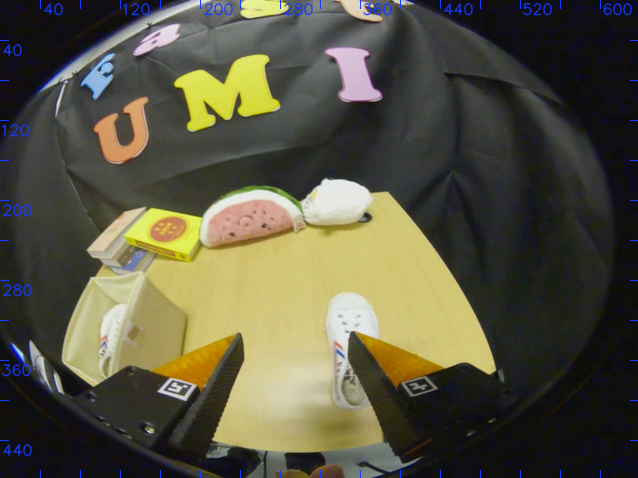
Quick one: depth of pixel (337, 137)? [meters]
About 0.72 metres from the camera.

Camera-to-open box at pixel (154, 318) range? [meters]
Estimated at 0.27 metres.

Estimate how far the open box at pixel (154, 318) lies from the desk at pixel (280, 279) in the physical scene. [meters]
roughly 0.29 metres

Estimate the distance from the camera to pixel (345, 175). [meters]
Depth: 0.81 metres.

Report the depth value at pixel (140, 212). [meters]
Around 0.60 metres.

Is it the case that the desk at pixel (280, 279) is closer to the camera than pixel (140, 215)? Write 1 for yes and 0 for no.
1

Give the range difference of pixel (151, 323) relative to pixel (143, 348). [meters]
Pixel (151, 323) is farther by 0.05 metres.

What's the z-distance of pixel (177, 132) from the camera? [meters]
I'd say 0.59 metres.

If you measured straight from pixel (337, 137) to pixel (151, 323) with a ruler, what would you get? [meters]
Somewhere around 0.84 metres.

